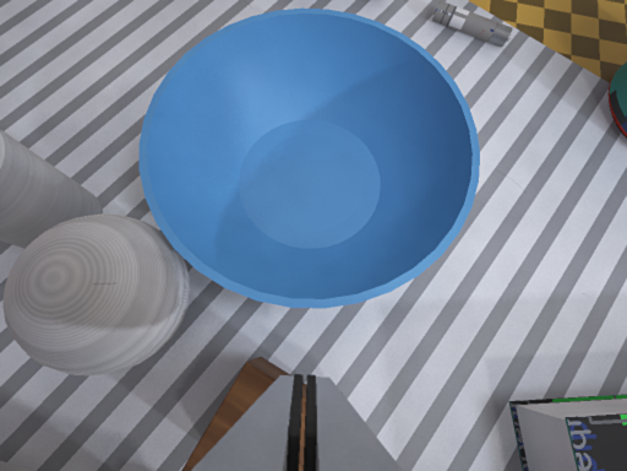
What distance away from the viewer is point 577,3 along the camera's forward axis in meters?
0.216

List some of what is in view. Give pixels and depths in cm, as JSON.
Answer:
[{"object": "battery", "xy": [472, 23], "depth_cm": 19.4}, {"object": "ball", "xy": [96, 294], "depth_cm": 9.9}, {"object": "bowl", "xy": [309, 158], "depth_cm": 17.0}, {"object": "cylinder", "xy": [36, 195], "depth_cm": 12.2}]

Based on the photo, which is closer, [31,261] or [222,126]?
[31,261]

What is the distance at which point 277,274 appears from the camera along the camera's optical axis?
0.136m

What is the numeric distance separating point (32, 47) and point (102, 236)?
16.3 cm

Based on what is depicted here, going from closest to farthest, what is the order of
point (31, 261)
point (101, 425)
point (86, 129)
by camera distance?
1. point (31, 261)
2. point (101, 425)
3. point (86, 129)

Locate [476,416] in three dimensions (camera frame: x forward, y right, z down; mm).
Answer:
(141, 68, 75)

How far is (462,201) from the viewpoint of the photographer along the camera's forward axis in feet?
0.412

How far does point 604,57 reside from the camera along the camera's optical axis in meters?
0.203

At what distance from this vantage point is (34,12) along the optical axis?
198 millimetres

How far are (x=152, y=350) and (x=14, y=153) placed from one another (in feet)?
0.261

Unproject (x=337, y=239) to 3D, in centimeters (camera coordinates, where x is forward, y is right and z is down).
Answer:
(15.8, 1.1, 0.2)

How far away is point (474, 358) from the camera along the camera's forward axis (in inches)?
5.83

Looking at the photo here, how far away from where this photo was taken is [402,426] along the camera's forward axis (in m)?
0.140

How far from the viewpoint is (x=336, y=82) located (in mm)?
168

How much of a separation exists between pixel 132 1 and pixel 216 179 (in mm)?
138

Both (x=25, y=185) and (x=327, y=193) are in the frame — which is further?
(x=327, y=193)

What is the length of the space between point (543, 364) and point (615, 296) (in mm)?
50
